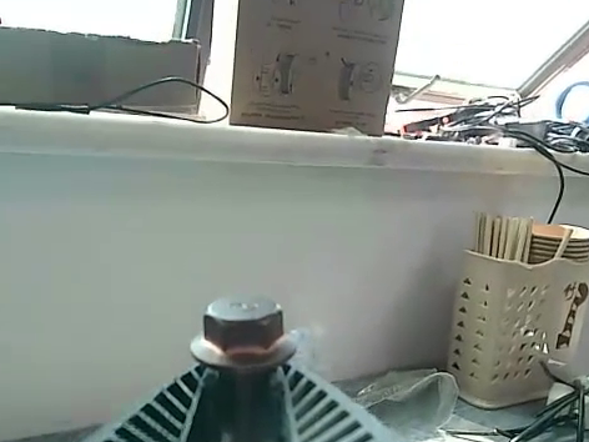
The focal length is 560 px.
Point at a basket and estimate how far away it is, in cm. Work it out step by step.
Pixel: (519, 309)
Edges: (497, 407), (529, 265)
Apparent size = √((529 − 497)² + (407 − 265)²) = 146 px
Physical size ≈ 15.5 cm
Distance = focal length × physical size ÷ apparent size = 560 × 15.5 ÷ 146 = 59.5 cm
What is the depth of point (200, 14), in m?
0.897
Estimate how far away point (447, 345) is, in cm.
69.6
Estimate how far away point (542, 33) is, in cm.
124.5
